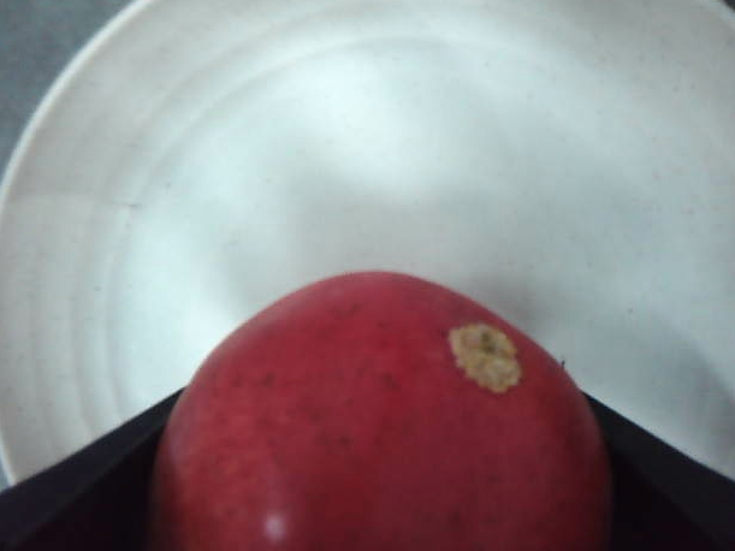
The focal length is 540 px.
farther from lens, the surface at (681,233) or the surface at (246,486): the surface at (681,233)
the surface at (194,75) depth from viewpoint: 12.3 cm
more distant of the surface at (421,249) / the surface at (187,443): the surface at (421,249)
the surface at (575,29) z distance from camera: 11.4 cm
the surface at (626,80) depth: 11.5 cm
distance from the surface at (681,233) to the surface at (187,443): 10.9 cm
